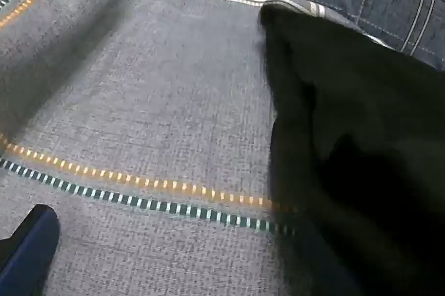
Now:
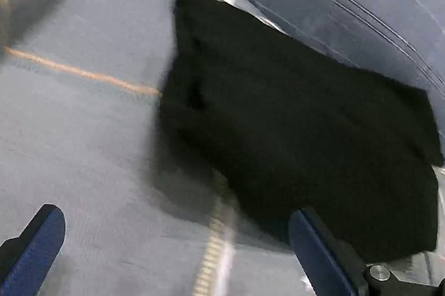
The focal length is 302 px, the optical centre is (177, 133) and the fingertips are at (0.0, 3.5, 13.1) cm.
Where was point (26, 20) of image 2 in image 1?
[35, 91]
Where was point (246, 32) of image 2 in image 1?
[363, 59]
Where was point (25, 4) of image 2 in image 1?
[23, 70]
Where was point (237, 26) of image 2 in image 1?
[348, 49]
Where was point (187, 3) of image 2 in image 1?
[279, 19]
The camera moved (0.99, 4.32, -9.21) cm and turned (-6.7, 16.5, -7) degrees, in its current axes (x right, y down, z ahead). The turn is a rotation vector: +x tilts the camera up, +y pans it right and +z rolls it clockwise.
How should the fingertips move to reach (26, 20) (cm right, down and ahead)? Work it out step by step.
Match in image 1: (35, 91)
Lens distortion: too large to triangulate
Depth ~ 20.3 cm
Right of the camera ~ -11.8 cm
Down from the camera ~ -8.9 cm
From the fingertips = (right, down, depth) - fingertips = (-11.8, -8.9, 20.3) - (0.0, 3.5, 13.1) = (-11.8, -12.4, 7.2) cm
If I closed now, would that point be between the fingertips? no
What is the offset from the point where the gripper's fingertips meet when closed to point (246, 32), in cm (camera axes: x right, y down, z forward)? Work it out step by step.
Match in image 1: (363, 59)
Lens distortion: too large to triangulate
Depth ~ 29.4 cm
Right of the camera ~ 7.1 cm
Down from the camera ~ -10.4 cm
From the fingertips = (right, down, depth) - fingertips = (7.1, -10.4, 29.4) - (0.0, 3.5, 13.1) = (7.1, -13.9, 16.3) cm
If I closed now, would that point be between the fingertips? no
